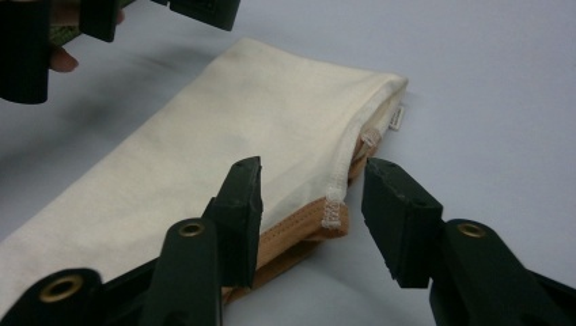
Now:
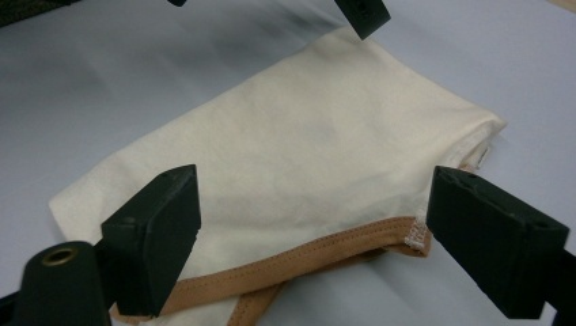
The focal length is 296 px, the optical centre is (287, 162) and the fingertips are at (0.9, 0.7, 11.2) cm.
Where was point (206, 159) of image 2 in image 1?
[113, 208]
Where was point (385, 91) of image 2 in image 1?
[287, 87]
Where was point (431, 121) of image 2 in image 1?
[335, 100]
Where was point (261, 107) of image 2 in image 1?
[166, 141]
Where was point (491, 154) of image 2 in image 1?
[406, 113]
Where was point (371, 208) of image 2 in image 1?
[283, 203]
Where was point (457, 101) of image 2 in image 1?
[356, 73]
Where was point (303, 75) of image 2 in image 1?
[204, 98]
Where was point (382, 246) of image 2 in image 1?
[303, 238]
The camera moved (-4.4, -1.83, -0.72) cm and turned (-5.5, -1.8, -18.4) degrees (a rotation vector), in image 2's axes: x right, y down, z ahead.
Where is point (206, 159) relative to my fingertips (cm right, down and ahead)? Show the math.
Same point in image 1: (113, 208)
Lens distortion: small
Corrected for the turn = (113, 208) rotated by (5.5, 1.8, 18.4) degrees = (124, 125)
Shift in x = 124 - 206 = -82 px
Pixels from centre = 124 - 287 = -163 px
Depth = (focal length · move right - pixels from centre · move ahead) / shift = (296 · (-4.4) - (-163) · (-0.72)) / (-82) = (-1302.4 - 117.36) / (-82) = -1419.76 / (-82) = 17.3 cm
Right of the camera = (x - centre x) · depth / focal length = (206 - 287) · 17.3 / 296 = -4.7 cm
Down from the camera = (y - centre y) · depth / focal length = (159 - 162) · 17.3 / 296 = -0.2 cm
From the fingertips = (right, down, depth) - fingertips = (-4.7, -0.2, 17.3) - (0.9, 0.7, 11.2) = (-5.6, -0.9, 6.1) cm
Is that point where the fingertips would close? no
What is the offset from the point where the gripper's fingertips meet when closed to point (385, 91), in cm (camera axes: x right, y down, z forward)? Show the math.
Same point in image 1: (287, 87)
Lens distortion: small
Corrected for the turn = (287, 87) rotated by (5.5, 1.8, 18.4) degrees = (325, 62)
Shift in x = 325 - 385 = -60 px
Pixels from centre = 325 - 287 = 38 px
Depth = (focal length · move right - pixels from centre · move ahead) / shift = (296 · (-4.4) - 38 · (-0.72)) / (-60) = (-1302.4 - (-27.36)) / (-60) = -1275.04 / (-60) = 21.3 cm
Right of the camera = (x - centre x) · depth / focal length = (385 - 287) · 21.3 / 296 = 7.1 cm
Down from the camera = (y - centre y) · depth / focal length = (91 - 162) · 21.3 / 296 = -5.1 cm
From the fingertips = (right, down, depth) - fingertips = (7.1, -5.1, 21.3) - (0.9, 0.7, 11.2) = (6.2, -5.8, 10.1) cm
Is that point where the fingertips would close? no
